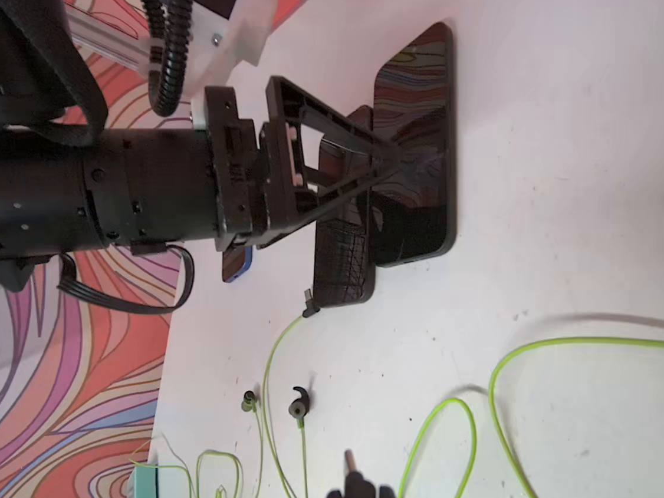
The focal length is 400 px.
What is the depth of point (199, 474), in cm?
48.9
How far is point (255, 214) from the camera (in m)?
0.20
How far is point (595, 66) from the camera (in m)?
0.19
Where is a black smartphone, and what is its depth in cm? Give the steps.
Pixel: (413, 95)
Edges: (412, 41), (412, 260)
Size in pixels = 260 − 41 = 219 px
Physical size ≈ 15.6 cm
Distance = focal length × physical size ÷ size in pixels = 400 × 15.6 ÷ 219 = 28.5 cm
